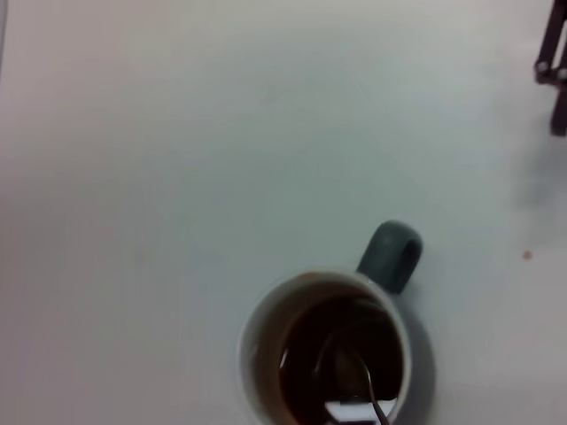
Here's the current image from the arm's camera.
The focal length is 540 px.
> Which sits closer to the camera, pixel (440, 326) or the cup @ (390, 252), in this frame?
the cup @ (390, 252)
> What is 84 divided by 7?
It's 12
> need distance pixel (281, 393) to pixel (440, 326)
Give it in millimetres.
approximately 97 millimetres
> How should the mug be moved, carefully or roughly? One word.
Carefully
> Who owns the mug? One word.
Unknown
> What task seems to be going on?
Someone or something seems to be stirring a dark drink in a mug.
